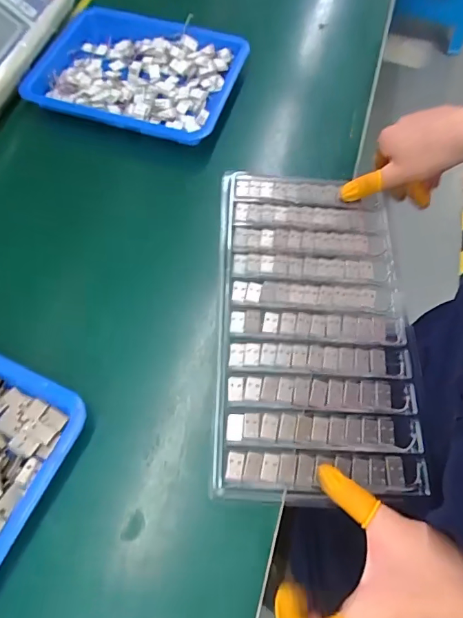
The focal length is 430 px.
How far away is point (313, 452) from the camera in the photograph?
1.038 ft

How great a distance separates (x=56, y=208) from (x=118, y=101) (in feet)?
0.470

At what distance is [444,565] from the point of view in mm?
260

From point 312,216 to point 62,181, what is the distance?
0.288m

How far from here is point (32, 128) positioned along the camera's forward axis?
45.9 centimetres

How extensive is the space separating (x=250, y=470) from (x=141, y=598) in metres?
0.107

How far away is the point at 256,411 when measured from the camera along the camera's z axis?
32.5 centimetres

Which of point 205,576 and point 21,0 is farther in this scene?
point 21,0

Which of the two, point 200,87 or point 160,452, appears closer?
point 160,452

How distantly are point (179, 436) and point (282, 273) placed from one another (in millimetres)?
161

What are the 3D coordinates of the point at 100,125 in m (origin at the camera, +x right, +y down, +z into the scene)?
(-0.140, -0.197, 0.454)

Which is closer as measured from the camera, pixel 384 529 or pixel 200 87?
pixel 384 529

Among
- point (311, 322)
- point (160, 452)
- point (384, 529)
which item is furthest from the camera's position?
point (311, 322)

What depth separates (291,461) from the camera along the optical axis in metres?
0.313

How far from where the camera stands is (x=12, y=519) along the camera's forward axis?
28.5 cm

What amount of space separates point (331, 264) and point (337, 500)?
0.634ft

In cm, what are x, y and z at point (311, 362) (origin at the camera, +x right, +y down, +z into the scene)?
(6.5, 4.3, 34.7)

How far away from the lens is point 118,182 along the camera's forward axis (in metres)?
0.484

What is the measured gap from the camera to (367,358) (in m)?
0.352

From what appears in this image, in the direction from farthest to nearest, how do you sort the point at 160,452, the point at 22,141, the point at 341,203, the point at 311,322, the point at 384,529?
the point at 22,141 → the point at 341,203 → the point at 311,322 → the point at 160,452 → the point at 384,529

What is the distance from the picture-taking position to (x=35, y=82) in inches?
18.04

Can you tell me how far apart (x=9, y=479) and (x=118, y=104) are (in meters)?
0.377

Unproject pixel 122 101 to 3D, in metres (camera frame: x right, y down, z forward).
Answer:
(-0.118, -0.227, 0.460)
